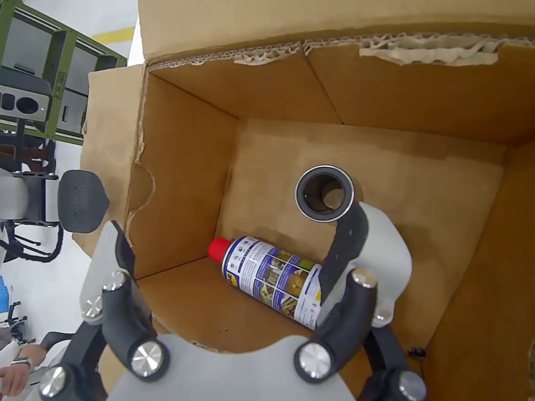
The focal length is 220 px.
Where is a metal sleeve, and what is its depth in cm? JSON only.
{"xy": [324, 193], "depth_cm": 24.3}
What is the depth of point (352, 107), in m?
0.182
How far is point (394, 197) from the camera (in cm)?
21.8
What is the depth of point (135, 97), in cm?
20.5
